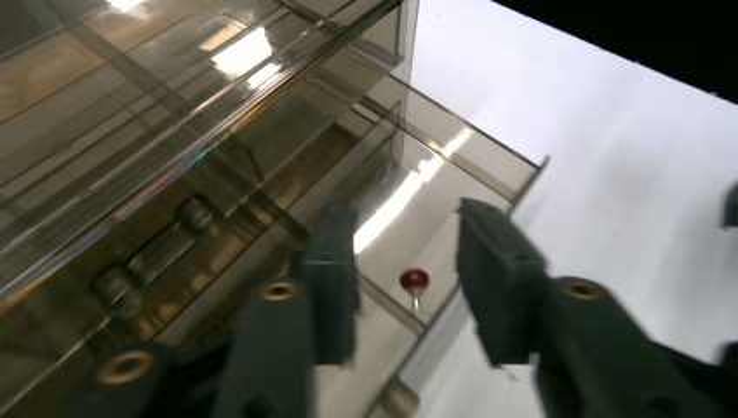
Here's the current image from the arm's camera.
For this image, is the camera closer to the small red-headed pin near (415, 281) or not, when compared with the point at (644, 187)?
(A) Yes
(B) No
(A) Yes
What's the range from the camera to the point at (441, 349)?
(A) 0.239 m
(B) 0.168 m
(B) 0.168 m
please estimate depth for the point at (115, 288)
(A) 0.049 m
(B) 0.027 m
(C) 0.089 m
(C) 0.089 m
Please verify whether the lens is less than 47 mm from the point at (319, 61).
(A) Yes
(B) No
(B) No
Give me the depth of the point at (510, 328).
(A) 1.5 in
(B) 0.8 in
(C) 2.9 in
(C) 2.9 in
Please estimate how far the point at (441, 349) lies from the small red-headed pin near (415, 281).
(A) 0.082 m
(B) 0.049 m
(B) 0.049 m
